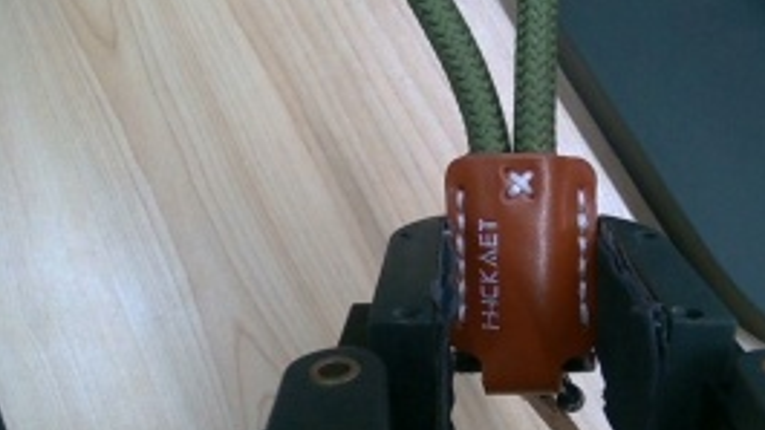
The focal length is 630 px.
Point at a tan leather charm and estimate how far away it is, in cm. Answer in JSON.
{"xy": [518, 197], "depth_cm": 8.4}
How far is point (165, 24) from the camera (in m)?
0.28
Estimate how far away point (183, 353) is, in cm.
24.8
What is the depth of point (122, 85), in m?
0.27
